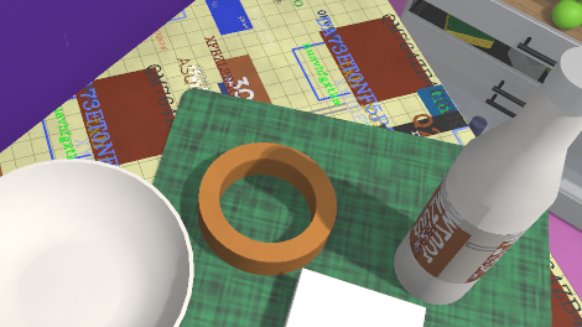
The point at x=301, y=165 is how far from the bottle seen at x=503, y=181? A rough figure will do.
approx. 0.18 m
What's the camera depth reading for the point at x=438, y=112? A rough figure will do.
approx. 0.64 m
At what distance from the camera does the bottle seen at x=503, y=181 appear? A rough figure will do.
approx. 0.40 m
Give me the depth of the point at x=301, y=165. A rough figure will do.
approx. 0.55 m
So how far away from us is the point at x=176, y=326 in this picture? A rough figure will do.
approx. 0.44 m
